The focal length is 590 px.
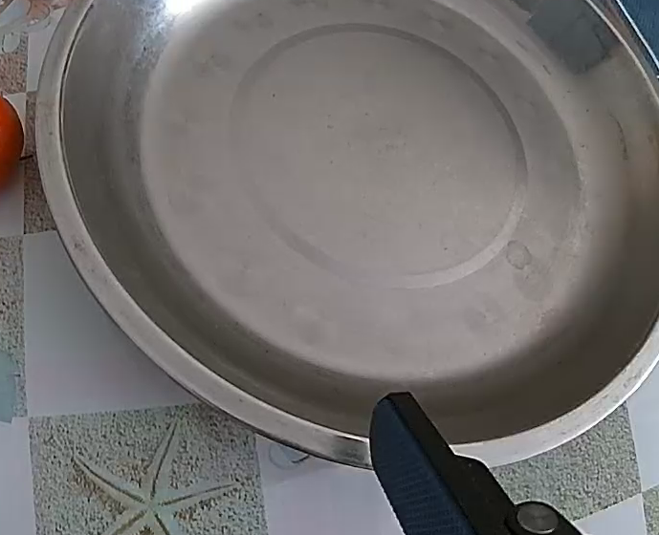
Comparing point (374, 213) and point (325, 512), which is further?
point (374, 213)

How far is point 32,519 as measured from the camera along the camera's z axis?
0.14m

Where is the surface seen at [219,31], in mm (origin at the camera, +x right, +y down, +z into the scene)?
(-41, -94, 218)

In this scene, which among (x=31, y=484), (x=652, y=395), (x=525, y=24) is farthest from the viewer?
(x=525, y=24)

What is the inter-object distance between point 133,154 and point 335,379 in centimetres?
9.9

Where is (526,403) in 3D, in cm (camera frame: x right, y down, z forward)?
(6.0, 4.0, 16.5)

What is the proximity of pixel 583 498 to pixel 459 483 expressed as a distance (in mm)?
121

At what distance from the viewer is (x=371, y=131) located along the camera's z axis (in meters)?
0.21

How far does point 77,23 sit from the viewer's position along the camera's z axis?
17.1 cm

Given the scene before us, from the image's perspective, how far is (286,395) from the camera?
0.15 m

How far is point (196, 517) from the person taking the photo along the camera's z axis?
0.505ft

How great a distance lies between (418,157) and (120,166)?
0.11 m

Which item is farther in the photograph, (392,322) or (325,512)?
(392,322)

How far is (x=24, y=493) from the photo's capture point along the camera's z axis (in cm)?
14.5

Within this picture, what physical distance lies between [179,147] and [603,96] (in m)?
0.18

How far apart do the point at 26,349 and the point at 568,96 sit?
23.3cm

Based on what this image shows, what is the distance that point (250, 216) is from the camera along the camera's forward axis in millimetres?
191

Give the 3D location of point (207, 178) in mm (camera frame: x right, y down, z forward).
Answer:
(-41, -30, 194)

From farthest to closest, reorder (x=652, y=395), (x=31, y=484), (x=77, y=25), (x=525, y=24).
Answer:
1. (x=525, y=24)
2. (x=652, y=395)
3. (x=77, y=25)
4. (x=31, y=484)

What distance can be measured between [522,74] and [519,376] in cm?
13.2

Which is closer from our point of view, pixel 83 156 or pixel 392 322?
pixel 83 156

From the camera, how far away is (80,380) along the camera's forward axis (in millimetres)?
161

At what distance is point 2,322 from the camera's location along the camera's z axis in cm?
16.2
